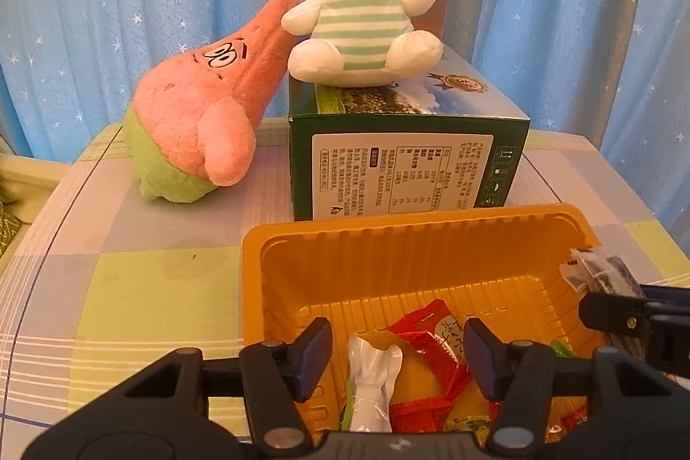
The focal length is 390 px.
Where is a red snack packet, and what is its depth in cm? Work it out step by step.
Position in the image: (431, 328)
Opposite edges: (412, 311), (470, 381)
Apparent size = √((470 − 412)² + (381 − 311)²) = 91 px
Real size ≈ 6.4 cm
Depth = focal length × real size / apparent size = 390 × 6.4 / 91 = 27.4 cm
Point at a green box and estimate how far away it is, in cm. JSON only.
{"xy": [437, 141], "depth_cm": 31.0}
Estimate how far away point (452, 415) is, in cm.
24.6
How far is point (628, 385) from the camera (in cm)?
7.8
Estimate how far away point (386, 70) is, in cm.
28.4
